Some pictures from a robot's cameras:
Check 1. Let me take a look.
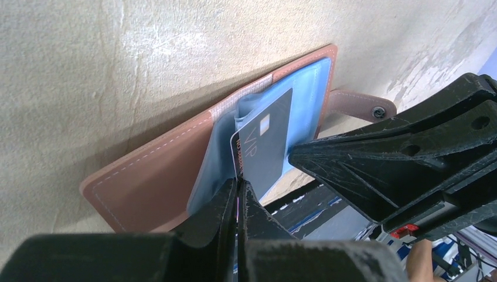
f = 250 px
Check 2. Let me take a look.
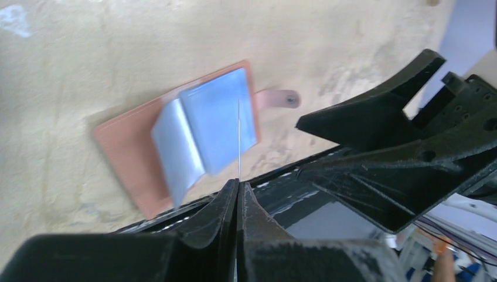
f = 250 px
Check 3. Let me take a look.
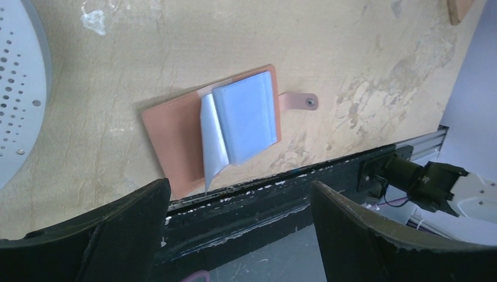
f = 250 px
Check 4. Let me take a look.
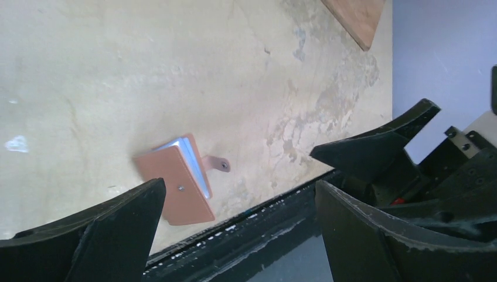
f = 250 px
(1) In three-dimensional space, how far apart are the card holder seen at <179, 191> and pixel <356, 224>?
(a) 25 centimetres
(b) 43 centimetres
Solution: (a) 25 centimetres
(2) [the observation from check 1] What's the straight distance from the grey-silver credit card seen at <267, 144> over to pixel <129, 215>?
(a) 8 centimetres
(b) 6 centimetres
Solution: (a) 8 centimetres
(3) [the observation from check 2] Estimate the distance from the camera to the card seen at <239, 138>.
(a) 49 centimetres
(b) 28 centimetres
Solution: (b) 28 centimetres
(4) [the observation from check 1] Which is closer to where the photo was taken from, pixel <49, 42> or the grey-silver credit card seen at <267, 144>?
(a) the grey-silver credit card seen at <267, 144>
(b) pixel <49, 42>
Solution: (b) pixel <49, 42>
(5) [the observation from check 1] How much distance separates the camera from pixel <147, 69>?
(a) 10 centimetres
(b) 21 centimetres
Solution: (a) 10 centimetres
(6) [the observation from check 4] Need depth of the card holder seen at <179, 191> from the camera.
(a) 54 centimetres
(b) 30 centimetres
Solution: (b) 30 centimetres
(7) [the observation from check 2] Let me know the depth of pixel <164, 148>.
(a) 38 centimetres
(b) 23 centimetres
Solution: (b) 23 centimetres
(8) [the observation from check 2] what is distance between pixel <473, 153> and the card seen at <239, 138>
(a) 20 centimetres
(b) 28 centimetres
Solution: (a) 20 centimetres
